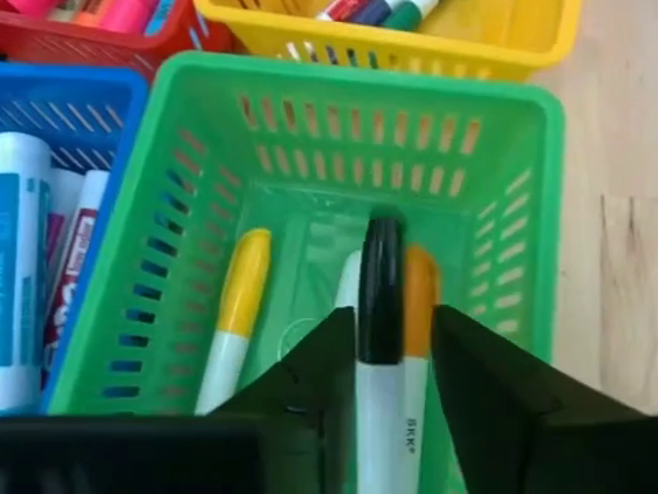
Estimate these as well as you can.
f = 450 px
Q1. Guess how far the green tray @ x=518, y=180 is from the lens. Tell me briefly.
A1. From the lens, the green tray @ x=518, y=180 is about 12.3 centimeters away.

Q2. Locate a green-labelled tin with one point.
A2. I don't see a green-labelled tin.

